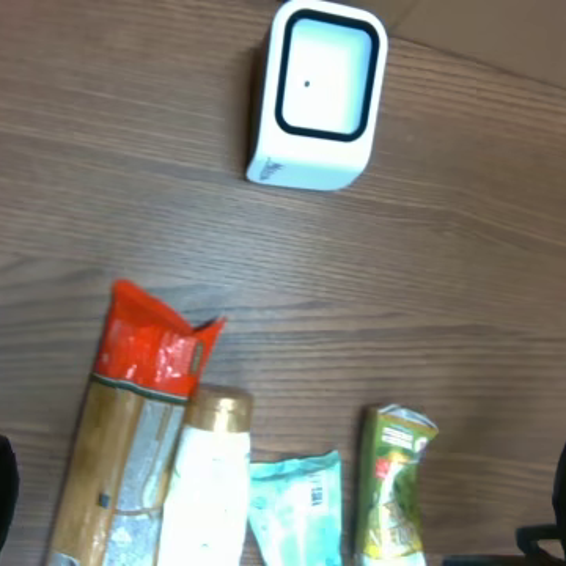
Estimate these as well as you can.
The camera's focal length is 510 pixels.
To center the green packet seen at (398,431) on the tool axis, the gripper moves 9.7 cm to the right and 21.3 cm down.
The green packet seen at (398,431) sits 33.8 cm from the gripper's fingertips.
